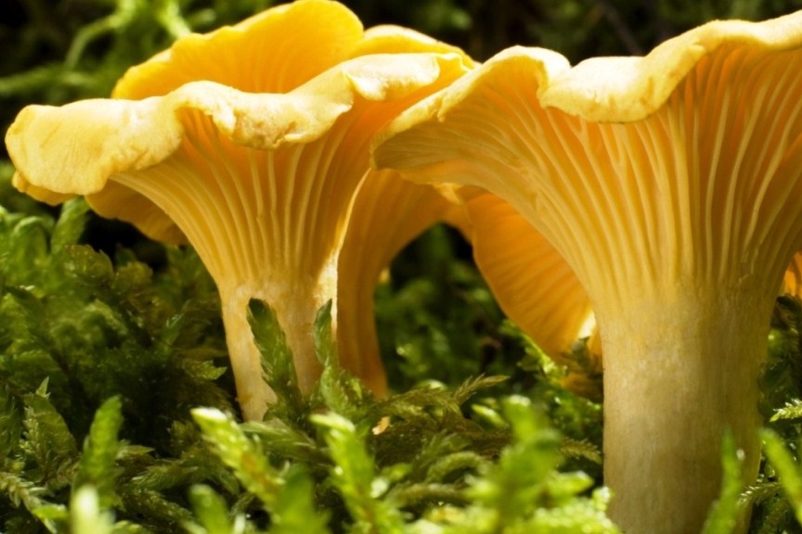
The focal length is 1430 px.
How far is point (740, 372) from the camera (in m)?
0.155
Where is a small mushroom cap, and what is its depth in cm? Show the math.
Position in the image: (188, 115)
Opposite edges: (14, 175), (462, 65)
Apparent span = sqrt((462 - 14)^2 + (175 - 65)^2) = 461 px
Actual span: about 4.9 cm
Distance from the camera = focal length * actual span / apparent span = 1430 * 4.9 / 461 = 15.2 cm
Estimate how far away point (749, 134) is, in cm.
15.1
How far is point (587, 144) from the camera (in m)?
0.152
